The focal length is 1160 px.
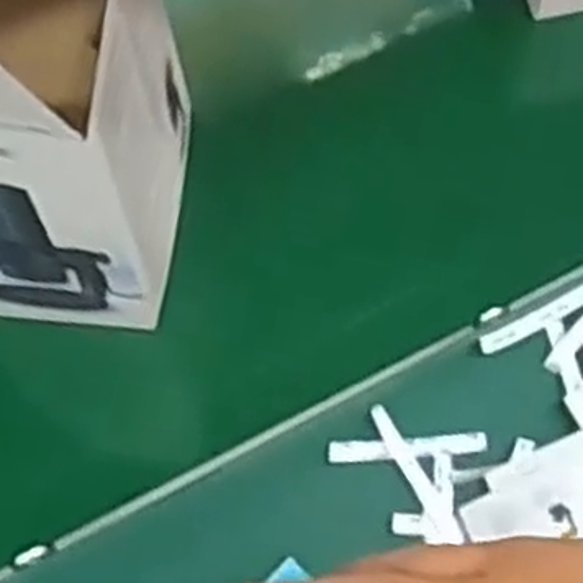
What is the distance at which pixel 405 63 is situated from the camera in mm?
817

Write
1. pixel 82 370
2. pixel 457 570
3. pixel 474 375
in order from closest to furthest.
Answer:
pixel 457 570
pixel 474 375
pixel 82 370

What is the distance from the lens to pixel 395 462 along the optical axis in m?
0.630

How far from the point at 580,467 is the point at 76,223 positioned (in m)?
0.290

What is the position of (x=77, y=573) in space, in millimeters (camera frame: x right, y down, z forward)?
(-111, 147, 623)

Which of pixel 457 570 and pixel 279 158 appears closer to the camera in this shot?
pixel 457 570

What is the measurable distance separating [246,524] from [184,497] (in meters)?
0.036

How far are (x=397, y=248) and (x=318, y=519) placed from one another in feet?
0.846

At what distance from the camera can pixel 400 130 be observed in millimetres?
824

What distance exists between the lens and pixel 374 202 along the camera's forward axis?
0.831 metres

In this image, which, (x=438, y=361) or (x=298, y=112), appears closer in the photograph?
(x=438, y=361)

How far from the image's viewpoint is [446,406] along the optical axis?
2.108ft

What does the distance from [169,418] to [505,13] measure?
361 mm

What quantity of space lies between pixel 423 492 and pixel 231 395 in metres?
0.234

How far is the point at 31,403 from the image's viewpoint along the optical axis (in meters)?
0.773

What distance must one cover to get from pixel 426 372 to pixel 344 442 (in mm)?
62

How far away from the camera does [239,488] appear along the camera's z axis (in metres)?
0.631

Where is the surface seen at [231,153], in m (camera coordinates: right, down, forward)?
(-0.043, -0.101, 0.848)

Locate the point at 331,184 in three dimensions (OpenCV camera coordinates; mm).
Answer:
(29, -78, 839)

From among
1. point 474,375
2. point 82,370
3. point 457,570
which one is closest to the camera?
point 457,570

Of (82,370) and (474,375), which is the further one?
(82,370)

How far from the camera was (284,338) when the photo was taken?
0.837 metres

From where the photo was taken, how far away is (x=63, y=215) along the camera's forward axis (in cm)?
53.8
